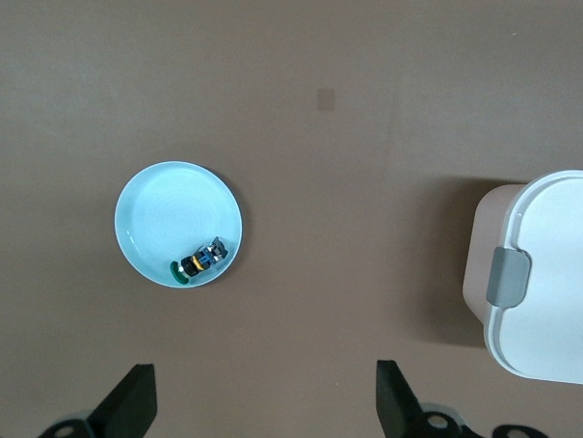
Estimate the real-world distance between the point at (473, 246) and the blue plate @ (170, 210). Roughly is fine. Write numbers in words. Forty-three centimetres.
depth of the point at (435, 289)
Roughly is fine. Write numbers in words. Fifty-five centimetres.
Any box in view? Yes.
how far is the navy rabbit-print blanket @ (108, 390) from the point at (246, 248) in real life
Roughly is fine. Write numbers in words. Navy rabbit-print blanket not found.
